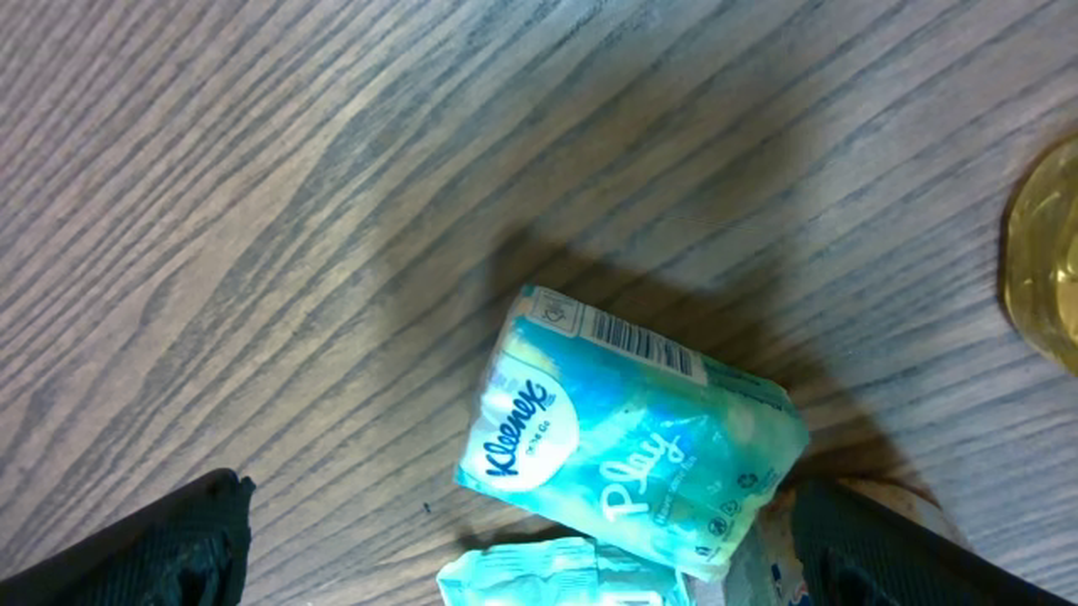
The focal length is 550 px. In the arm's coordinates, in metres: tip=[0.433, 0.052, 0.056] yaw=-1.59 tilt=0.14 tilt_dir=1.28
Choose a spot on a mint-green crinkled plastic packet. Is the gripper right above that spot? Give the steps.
Mint-green crinkled plastic packet: at (634, 440)
Where the gripper would land: (553, 395)
Error right in the image ≈ 0.019 m
Error up in the image ≈ -0.011 m
Image right, in the arm's axes = (cos(yaw), sin(yaw)) = (cos(-1.59), sin(-1.59)) = (-0.019, -1.000)
Image up, in the arm's axes = (-sin(yaw), cos(yaw)) = (1.000, -0.019)
Move = error right · image right + error up · image up = 0.019 · (-0.019, -1.000) + (-0.011) · (1.000, -0.019) = (-0.011, -0.019) m
New position = tip + move = (0.433, 0.052) + (-0.011, -0.019) = (0.422, 0.033) m
Length of the move = √((-0.011)² + (-0.019)²) = 0.022 m
Lined up (within 0.02 m)? 0.022 ≥ 0.02, so no
